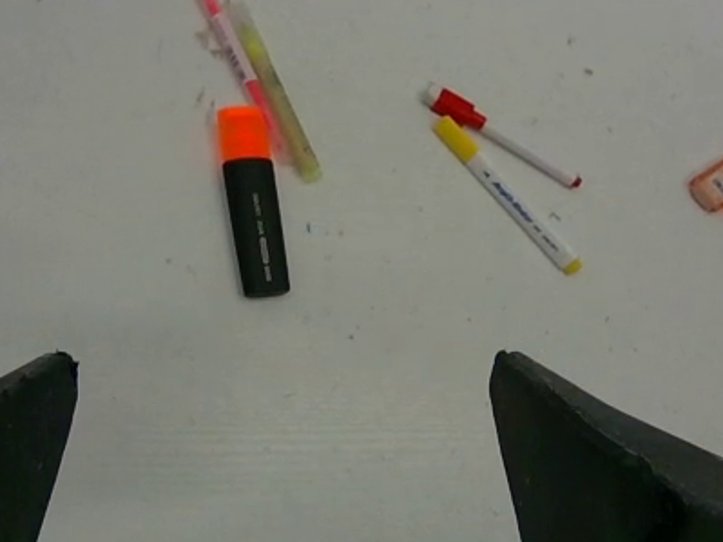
Input: What depth does the camera see the orange pen cap seen at [241, 133] at (cm)?
Output: 37.4
Input: Which of these is closer to the viewer: the black highlighter seen at [254, 225] or point [586, 182]?
Output: black highlighter seen at [254, 225]
Input: Checking: how far is the yellow-capped pen seen at [501, 189] from my camera right now (cm)?
Output: 42.8
Input: Looking from the camera, how much further away is point [361, 231] than point [133, 519] (cm)?
Output: 8.6
Input: What's the distance between the orange pen cap seen at [241, 133] and the yellow-capped pen seen at [501, 189] (cm)?
Output: 15.9
Input: Find which of the red-capped pen seen at [497, 131] and point [24, 234] lies farther from the camera.
Output: red-capped pen seen at [497, 131]
Input: Point [435, 84] and point [696, 6]: which is further from the camera?
Output: point [696, 6]
